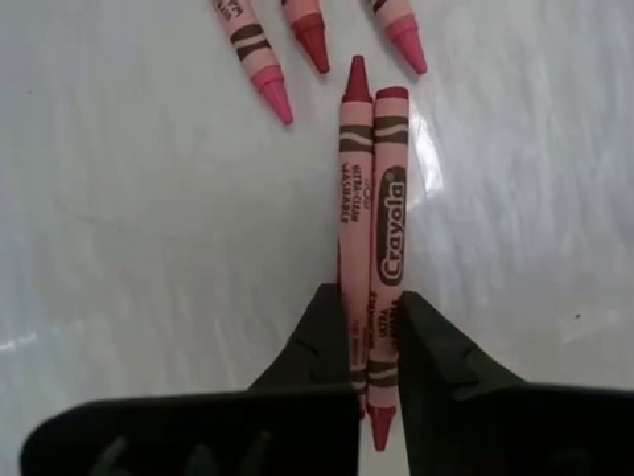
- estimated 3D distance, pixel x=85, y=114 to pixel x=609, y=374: 178 millimeters.
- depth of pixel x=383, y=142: 111 millimeters.
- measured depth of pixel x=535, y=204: 126 millimeters.
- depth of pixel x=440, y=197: 122 millimeters.
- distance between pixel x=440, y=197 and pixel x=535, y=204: 30 millimeters.
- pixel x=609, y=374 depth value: 127 millimeters.
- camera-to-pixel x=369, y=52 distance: 122 millimeters.
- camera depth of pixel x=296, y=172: 128 millimeters.
